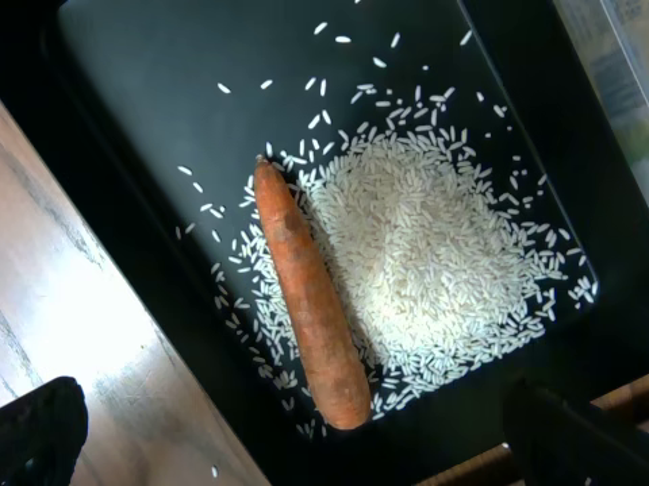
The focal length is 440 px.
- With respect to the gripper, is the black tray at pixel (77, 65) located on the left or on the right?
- Left!
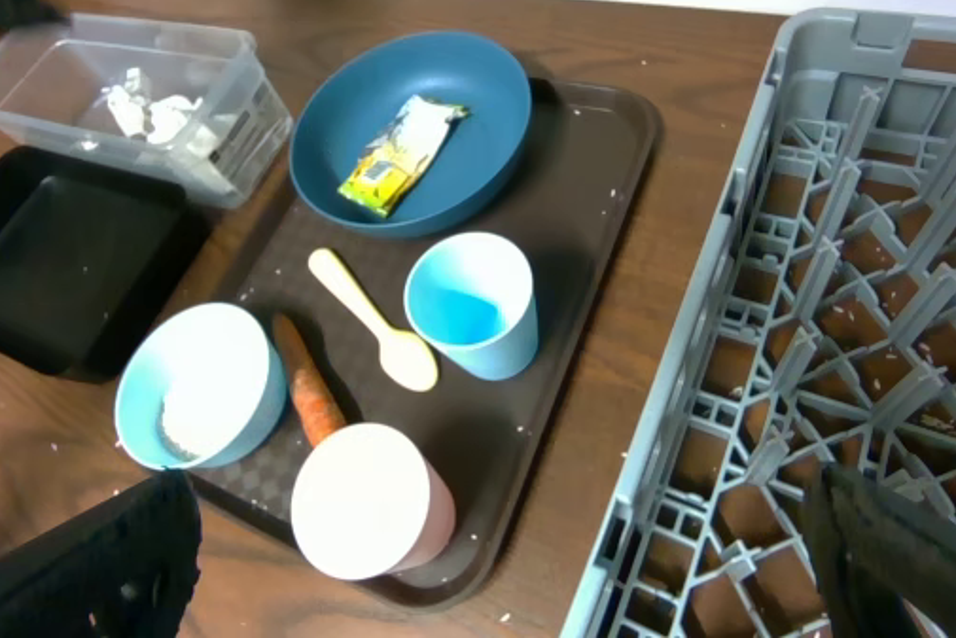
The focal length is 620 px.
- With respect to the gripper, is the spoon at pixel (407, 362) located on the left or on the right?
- Left!
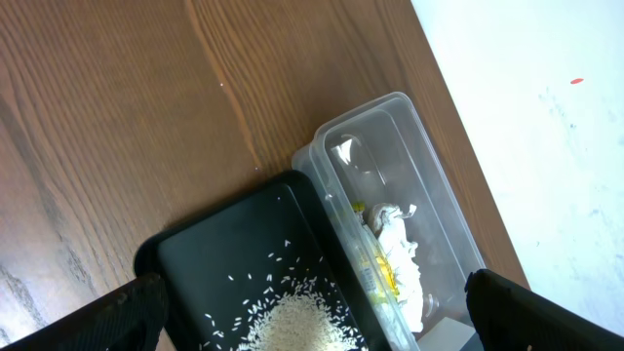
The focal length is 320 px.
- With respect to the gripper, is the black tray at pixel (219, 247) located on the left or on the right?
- Left!
